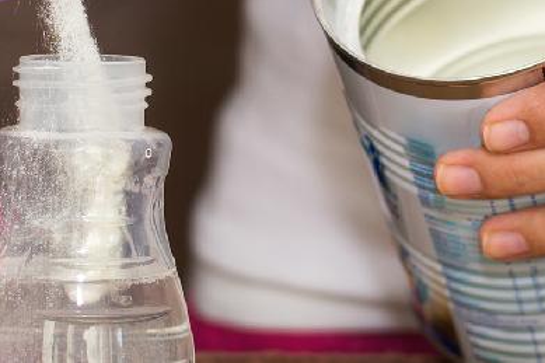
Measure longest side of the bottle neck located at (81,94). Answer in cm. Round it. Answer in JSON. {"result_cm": 4}
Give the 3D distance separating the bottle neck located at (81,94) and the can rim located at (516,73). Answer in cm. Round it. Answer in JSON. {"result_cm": 13}
